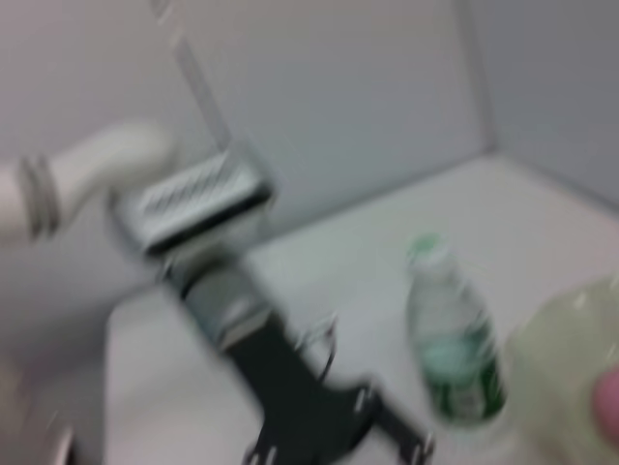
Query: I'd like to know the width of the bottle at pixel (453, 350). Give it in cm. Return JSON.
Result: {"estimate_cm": 5.7}
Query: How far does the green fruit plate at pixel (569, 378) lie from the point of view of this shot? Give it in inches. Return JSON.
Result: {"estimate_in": 18.5}
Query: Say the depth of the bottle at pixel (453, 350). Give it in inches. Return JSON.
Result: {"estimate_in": 16.0}
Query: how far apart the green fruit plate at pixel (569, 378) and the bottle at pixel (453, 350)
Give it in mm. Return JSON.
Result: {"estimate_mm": 129}
